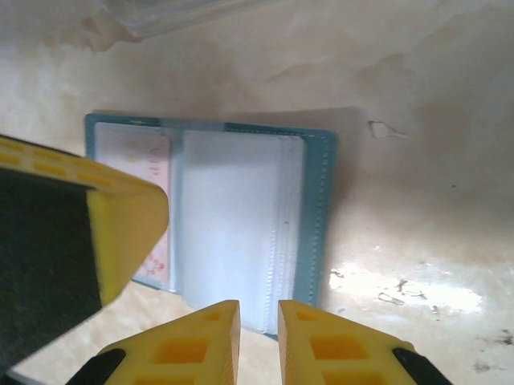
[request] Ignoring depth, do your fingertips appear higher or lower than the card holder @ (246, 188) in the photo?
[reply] lower
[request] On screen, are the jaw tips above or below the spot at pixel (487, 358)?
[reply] above
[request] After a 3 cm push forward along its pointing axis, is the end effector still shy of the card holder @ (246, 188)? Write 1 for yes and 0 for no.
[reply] 1
